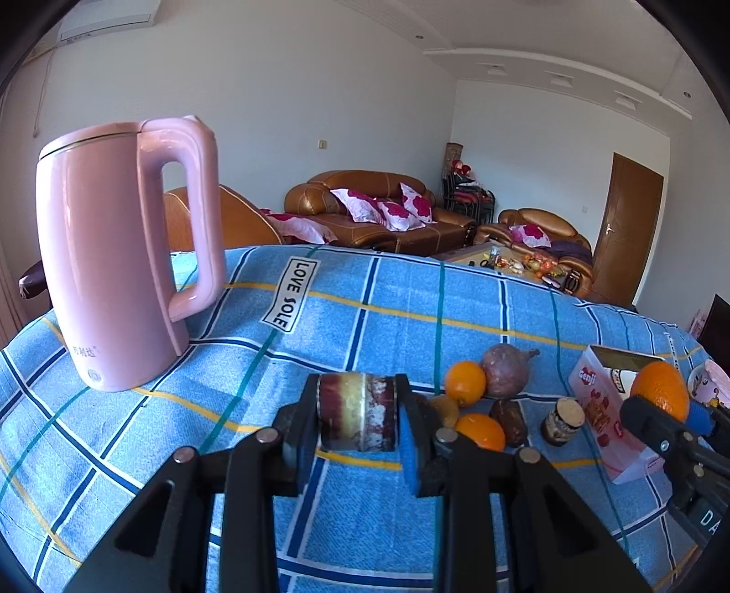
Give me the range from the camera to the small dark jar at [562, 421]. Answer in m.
0.162 m

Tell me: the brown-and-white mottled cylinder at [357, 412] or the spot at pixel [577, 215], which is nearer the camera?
the brown-and-white mottled cylinder at [357, 412]

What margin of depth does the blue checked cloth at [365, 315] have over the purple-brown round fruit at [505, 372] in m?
0.076 m

